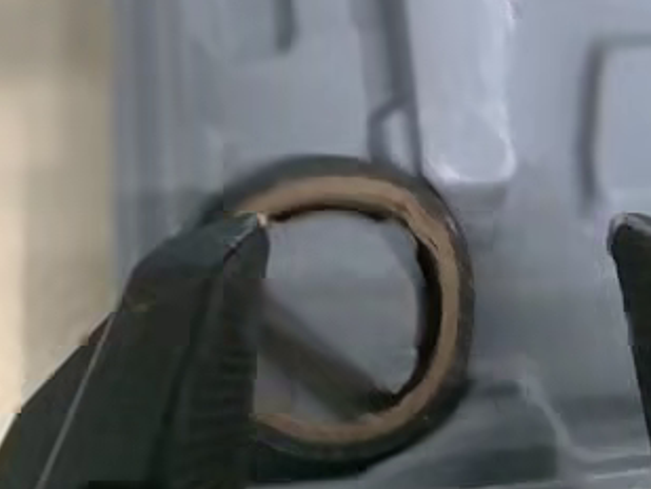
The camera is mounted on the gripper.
Input: What's the depth to the point at [643, 163]?
Output: 13.0 centimetres
Input: Give me the depth of the point at [506, 180].
Output: 12.6 centimetres
Input: What's the spatial distance between the point at [413, 399] and the point at [643, 163]?
Output: 5.4 centimetres
Input: For my depth test, please say which of the point at [544, 116] and the point at [508, 481] is the farther object.
Output: The point at [544, 116]
